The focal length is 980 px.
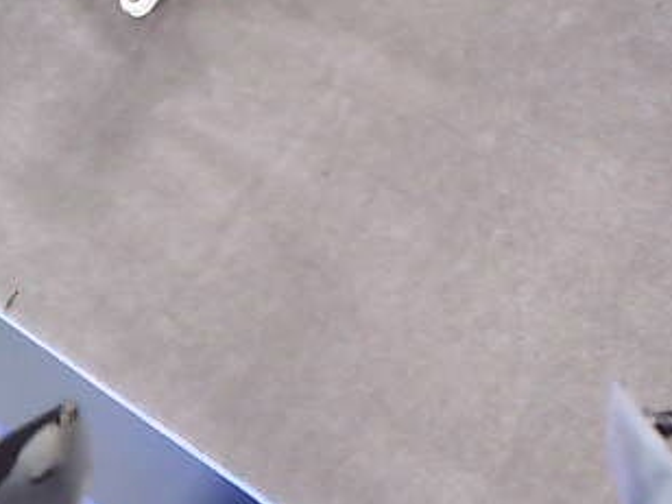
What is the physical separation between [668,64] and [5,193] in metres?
0.292

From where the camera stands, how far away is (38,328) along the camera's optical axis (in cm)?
42.0

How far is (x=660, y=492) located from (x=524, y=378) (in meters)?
0.233

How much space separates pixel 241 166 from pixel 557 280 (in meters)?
0.143

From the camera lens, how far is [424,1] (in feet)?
1.349

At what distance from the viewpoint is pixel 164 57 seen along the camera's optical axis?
44.8cm

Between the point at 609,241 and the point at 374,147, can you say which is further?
the point at 374,147

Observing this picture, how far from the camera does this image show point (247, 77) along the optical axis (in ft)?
1.407

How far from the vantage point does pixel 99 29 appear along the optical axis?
1.529 ft

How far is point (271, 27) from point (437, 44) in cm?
7.8

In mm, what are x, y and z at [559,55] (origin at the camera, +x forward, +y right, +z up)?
(382, 88, 77)

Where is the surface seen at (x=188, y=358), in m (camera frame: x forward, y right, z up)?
(0.393, -0.059, -0.043)

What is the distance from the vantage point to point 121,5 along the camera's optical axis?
466 mm

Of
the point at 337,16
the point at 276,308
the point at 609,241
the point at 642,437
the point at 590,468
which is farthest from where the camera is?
the point at 337,16

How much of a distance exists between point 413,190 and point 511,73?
0.061m

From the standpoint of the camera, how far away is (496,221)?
0.369 metres

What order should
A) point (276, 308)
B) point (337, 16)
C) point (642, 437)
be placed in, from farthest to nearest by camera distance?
1. point (337, 16)
2. point (276, 308)
3. point (642, 437)

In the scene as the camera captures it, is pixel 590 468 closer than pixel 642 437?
No

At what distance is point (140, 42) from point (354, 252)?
154mm

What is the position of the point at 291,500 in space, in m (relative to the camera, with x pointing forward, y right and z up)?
(0.361, -0.016, -0.091)

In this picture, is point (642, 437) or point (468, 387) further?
point (468, 387)

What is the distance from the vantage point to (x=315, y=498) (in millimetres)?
358

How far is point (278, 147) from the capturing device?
412mm
